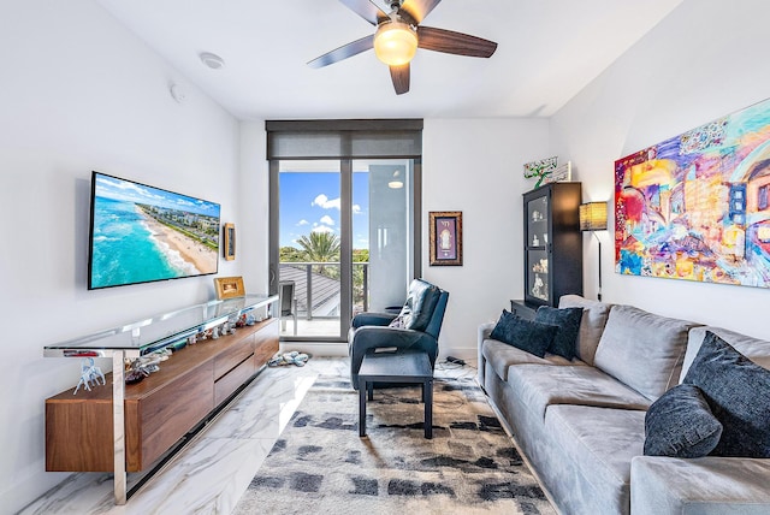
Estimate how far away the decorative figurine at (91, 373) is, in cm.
181.5
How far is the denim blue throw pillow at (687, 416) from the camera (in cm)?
116.2
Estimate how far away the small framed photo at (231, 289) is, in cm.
344.8
